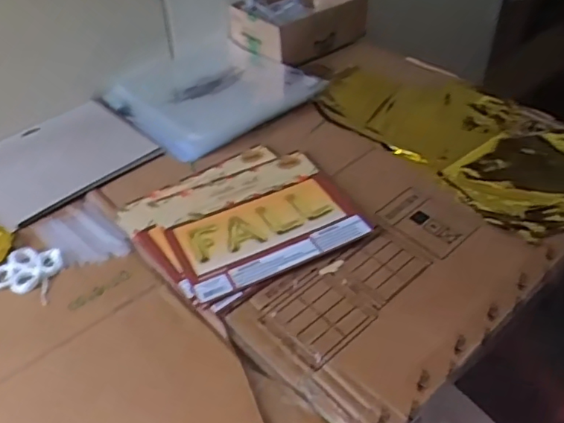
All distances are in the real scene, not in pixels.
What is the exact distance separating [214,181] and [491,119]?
1.384 ft

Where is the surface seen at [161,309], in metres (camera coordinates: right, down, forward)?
(-0.115, 0.093, 0.535)

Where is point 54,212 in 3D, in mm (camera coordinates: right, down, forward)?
(-257, 1, 636)

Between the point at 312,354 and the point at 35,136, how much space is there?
1.635 ft

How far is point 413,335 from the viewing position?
520mm

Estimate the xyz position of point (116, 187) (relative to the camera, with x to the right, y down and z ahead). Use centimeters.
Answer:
(-19.5, -2.9, 66.4)

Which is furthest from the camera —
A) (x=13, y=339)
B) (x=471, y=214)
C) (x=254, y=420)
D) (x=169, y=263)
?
(x=471, y=214)

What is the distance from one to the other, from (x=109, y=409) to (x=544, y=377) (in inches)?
24.35

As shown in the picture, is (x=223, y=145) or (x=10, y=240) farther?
(x=223, y=145)

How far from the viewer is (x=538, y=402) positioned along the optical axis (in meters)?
0.774

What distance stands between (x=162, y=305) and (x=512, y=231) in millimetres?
388

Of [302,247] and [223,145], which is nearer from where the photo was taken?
[302,247]

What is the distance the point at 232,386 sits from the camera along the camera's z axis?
0.472m

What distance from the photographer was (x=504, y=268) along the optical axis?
0.585 meters

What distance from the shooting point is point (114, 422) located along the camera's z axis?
0.443 metres

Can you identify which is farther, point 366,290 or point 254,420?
point 366,290

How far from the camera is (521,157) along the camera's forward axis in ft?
2.419

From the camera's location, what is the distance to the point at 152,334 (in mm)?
509

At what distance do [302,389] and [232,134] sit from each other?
1.306ft

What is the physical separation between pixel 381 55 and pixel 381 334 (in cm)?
61.2

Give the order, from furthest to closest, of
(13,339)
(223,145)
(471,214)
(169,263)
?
(223,145) > (471,214) > (169,263) > (13,339)

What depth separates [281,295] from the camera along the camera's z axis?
0.551m

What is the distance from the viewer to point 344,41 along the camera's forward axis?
3.333ft
